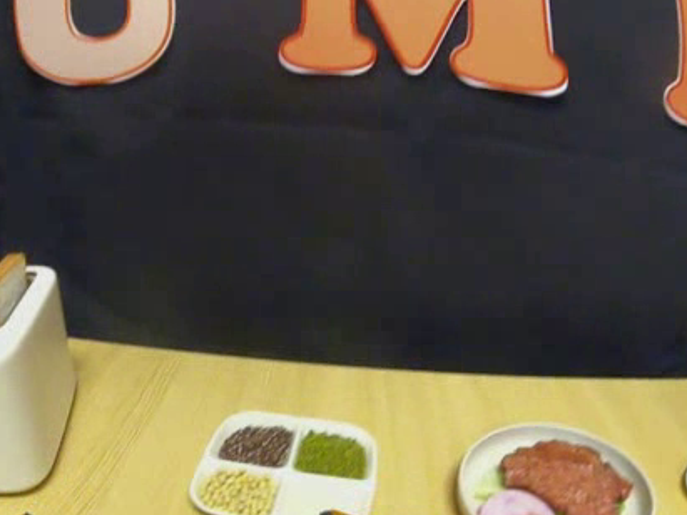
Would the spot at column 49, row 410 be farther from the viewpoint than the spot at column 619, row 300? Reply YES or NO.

NO

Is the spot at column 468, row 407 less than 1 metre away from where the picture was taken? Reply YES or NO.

YES

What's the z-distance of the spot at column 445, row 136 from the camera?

0.68 metres

